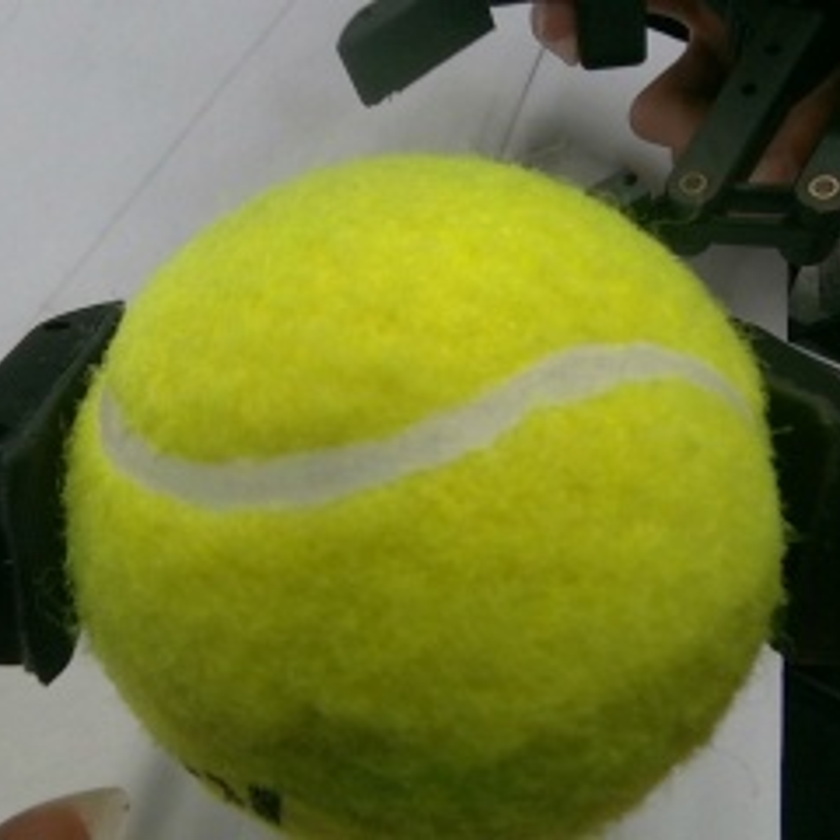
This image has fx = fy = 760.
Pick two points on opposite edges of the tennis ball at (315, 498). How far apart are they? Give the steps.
True size ~ 6.4 cm
Endpoints: (68, 498), (775, 498)
Size in pixels = 775 - 68 = 707 px
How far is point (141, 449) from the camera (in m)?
0.066
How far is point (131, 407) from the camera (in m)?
0.067
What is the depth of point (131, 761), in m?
0.143
